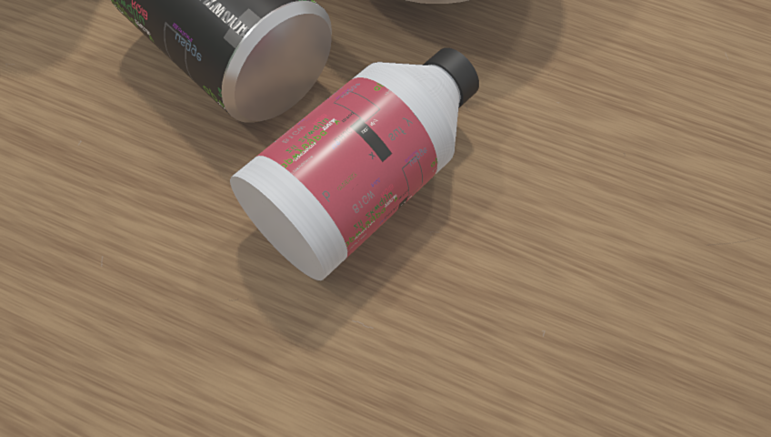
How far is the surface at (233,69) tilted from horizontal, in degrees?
approx. 64 deg
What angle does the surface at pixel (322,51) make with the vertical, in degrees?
approx. 0 deg
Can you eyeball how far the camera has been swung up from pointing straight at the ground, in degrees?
approx. 27 deg
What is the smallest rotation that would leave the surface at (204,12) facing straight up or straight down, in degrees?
approx. 32 deg
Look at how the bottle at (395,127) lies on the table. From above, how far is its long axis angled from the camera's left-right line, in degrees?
approx. 47 deg
